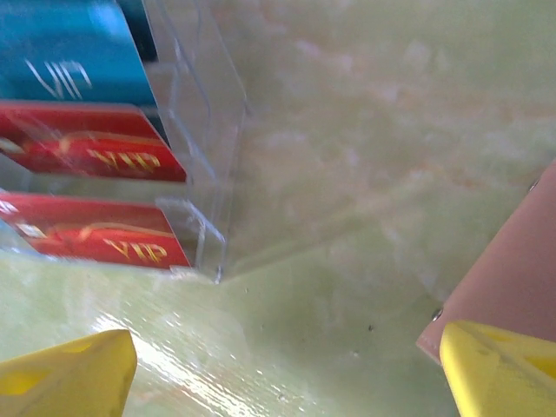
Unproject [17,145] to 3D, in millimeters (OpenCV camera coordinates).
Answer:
(-111, -27, 141)

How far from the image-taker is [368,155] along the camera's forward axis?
171mm

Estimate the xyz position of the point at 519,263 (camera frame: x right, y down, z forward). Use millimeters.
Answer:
(109, 25, 153)

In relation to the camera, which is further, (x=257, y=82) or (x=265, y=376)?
(x=257, y=82)

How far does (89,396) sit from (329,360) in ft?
0.353

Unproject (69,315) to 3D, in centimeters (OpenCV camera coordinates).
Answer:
(-11.1, 5.6, 17.5)

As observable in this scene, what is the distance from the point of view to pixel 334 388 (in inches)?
6.02

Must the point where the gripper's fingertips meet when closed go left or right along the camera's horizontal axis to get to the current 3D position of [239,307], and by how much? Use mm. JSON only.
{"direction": "left", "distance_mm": 22}

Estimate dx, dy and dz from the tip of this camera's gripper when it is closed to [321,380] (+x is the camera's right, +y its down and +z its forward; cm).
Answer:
(1.7, 4.2, 6.1)

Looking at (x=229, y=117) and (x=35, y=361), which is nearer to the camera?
(x=35, y=361)

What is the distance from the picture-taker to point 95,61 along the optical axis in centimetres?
10.9

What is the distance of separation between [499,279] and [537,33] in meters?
0.127

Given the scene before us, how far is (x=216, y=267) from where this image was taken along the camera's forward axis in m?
0.170

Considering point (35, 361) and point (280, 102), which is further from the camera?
point (280, 102)

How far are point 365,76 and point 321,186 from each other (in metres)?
0.065

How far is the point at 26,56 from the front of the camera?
0.366 feet

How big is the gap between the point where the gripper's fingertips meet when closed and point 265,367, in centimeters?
7.6

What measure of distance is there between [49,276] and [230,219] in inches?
4.11

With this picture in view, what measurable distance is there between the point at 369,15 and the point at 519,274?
0.503 ft

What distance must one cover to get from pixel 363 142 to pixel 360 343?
0.098 m

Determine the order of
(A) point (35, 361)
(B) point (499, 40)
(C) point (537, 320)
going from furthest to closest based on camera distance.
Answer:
(B) point (499, 40) > (C) point (537, 320) > (A) point (35, 361)

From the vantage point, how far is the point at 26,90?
12.0cm

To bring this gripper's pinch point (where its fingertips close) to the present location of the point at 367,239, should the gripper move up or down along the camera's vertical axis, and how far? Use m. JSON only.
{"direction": "up", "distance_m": 0.022}

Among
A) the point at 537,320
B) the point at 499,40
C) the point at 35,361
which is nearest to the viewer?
the point at 35,361

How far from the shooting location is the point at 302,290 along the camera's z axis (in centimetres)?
16.3

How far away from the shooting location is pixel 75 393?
7.0 cm

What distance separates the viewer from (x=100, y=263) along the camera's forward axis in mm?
179
